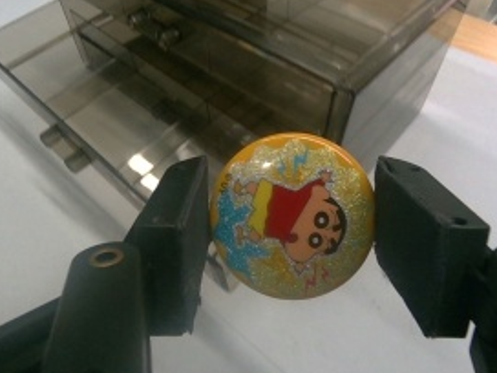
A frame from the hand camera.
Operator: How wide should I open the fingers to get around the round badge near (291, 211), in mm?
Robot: 37 mm
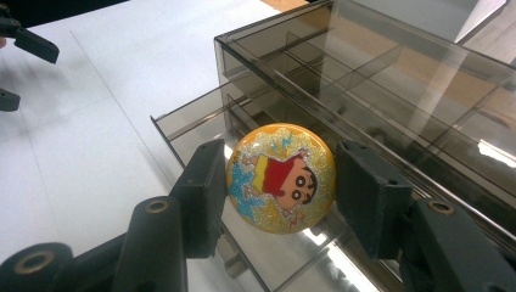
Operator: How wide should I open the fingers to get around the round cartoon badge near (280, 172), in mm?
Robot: 37 mm
